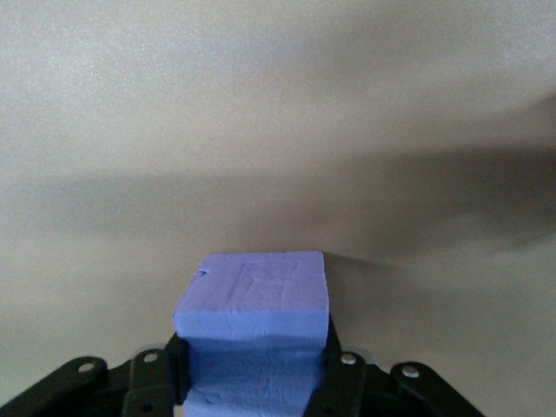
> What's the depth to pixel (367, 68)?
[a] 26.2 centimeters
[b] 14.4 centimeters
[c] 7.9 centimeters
b
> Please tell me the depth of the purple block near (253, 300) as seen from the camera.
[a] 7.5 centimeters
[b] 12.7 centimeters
b
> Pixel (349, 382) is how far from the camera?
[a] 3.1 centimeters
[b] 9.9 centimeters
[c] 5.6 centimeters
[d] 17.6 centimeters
b
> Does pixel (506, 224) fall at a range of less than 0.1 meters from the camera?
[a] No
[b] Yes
a
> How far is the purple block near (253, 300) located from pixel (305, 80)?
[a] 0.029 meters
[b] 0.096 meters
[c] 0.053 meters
b
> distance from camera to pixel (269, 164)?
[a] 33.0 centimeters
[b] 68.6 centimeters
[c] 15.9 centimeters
c
